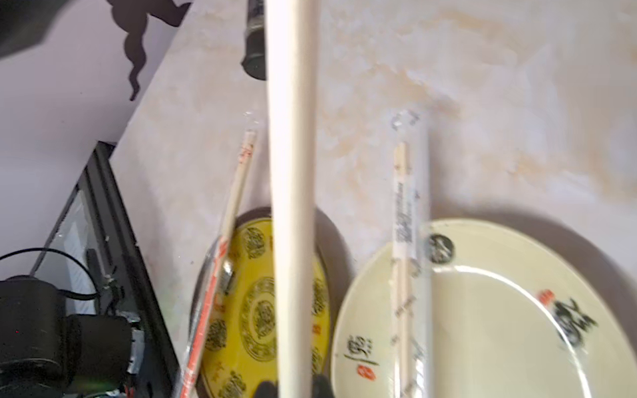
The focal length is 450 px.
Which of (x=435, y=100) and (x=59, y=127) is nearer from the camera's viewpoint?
(x=435, y=100)

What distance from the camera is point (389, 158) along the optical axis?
0.994ft

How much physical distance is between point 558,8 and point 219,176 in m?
0.303

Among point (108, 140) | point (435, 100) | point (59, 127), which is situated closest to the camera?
point (435, 100)

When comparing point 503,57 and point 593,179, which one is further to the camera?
point 503,57

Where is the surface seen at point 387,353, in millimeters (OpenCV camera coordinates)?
(39, 81, 271)

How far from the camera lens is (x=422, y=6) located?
0.309 meters

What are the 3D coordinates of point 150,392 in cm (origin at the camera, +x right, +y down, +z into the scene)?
(-15.2, 15.9, 41.2)

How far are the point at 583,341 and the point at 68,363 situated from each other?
1.224 ft

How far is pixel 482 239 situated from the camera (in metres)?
0.238

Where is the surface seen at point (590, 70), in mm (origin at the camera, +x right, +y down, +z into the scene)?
(139, -63, 232)

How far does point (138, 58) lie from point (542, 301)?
0.573 metres

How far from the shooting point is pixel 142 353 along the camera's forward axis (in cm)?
42.9

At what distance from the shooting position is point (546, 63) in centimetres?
24.8

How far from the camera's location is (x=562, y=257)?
0.744 feet

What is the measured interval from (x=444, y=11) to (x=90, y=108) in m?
0.514

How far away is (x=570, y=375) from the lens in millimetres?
213

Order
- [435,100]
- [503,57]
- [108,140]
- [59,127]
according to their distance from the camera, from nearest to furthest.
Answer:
[503,57] → [435,100] → [59,127] → [108,140]

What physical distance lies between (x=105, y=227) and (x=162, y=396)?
0.240 meters

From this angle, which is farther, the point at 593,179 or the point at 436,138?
the point at 436,138

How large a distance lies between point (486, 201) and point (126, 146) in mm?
477

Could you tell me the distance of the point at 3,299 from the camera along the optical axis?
0.351 metres

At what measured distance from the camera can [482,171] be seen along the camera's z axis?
260mm
